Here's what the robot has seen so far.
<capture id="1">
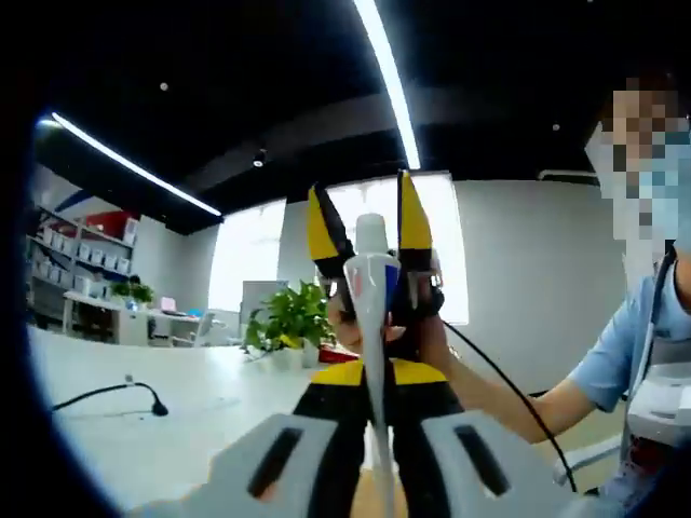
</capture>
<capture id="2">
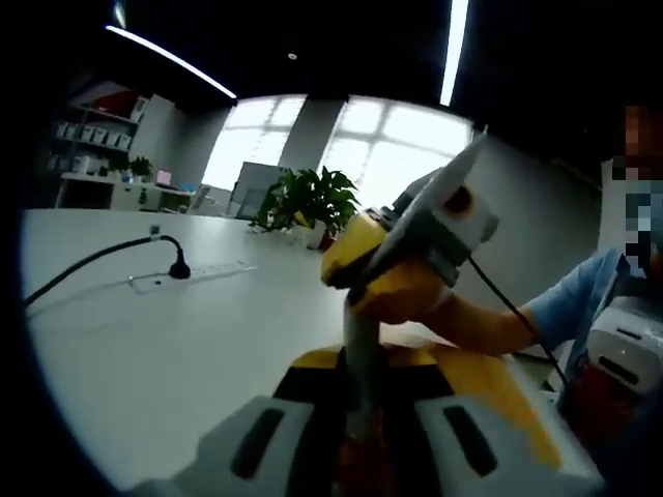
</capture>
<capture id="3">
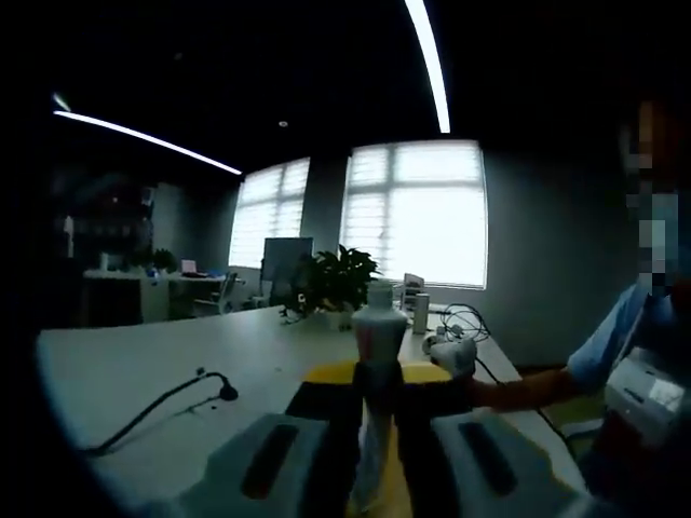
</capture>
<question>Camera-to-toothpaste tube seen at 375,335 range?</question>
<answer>0.3 ft, roughly.</answer>
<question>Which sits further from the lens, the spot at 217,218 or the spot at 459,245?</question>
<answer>Probably the spot at 217,218.</answer>
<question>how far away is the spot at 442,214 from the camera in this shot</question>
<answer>It's 8.1 ft away.</answer>
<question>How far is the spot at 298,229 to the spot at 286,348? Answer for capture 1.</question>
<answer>Estimated: 8.0 ft.</answer>
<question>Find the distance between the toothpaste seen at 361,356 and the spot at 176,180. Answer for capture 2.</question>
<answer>Just about 17.1 ft.</answer>
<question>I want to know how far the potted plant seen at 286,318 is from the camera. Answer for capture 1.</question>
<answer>That's 2.8 ft.</answer>
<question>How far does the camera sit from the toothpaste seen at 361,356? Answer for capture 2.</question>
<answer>Looks like 0.3 ft.</answer>
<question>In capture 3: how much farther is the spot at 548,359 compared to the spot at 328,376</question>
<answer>I'd say 5.6 ft.</answer>
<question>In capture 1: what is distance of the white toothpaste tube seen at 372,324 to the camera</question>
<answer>The camera is 0.3 ft from the white toothpaste tube seen at 372,324.</answer>
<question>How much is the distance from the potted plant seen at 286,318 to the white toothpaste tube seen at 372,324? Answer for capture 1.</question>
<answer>Approximately 2.8 ft.</answer>
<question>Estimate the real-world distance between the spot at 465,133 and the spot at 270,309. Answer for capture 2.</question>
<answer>Close to 9.6 ft.</answer>
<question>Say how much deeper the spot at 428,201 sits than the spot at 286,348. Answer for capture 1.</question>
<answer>By about 6.0 ft.</answer>
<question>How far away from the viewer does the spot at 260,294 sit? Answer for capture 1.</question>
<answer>Around 8.8 ft.</answer>
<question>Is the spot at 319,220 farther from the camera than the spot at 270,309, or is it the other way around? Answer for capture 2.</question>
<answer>The spot at 319,220.</answer>
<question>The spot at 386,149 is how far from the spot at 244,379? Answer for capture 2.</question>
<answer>They're about 9.0 ft apart.</answer>
